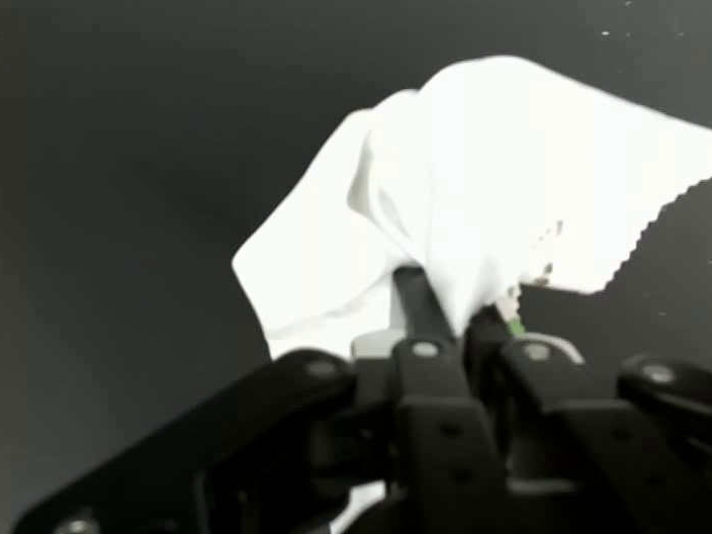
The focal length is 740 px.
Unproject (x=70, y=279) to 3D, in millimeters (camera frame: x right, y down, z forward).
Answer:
(-132, 6, 334)

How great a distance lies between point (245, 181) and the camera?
1.034ft

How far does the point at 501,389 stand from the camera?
131 mm

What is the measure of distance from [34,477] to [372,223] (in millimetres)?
299

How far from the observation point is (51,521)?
85 millimetres

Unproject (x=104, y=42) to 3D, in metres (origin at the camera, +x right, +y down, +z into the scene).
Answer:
(-0.102, -0.091, 0.292)

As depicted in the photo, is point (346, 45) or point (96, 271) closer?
point (346, 45)

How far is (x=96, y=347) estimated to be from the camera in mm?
348

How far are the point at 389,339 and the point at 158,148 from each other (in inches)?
7.57

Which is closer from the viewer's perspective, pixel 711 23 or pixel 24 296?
pixel 711 23

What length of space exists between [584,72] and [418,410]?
23.1cm

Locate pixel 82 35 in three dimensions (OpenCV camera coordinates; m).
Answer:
(-0.111, -0.094, 0.291)

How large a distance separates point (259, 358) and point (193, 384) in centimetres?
3.6

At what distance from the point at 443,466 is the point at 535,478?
0.030m

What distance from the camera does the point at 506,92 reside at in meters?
0.158

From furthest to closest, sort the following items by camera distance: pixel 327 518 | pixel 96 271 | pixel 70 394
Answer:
pixel 70 394, pixel 96 271, pixel 327 518

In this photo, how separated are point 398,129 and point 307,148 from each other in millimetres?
154

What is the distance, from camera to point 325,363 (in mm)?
121

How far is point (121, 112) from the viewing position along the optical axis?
0.995 feet

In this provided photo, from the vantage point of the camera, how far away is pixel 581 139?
16.0 cm

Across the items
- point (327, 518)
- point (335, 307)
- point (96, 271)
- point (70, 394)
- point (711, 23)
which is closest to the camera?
point (327, 518)

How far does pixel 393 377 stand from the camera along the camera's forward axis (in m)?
0.123

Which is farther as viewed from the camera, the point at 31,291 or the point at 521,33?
the point at 31,291
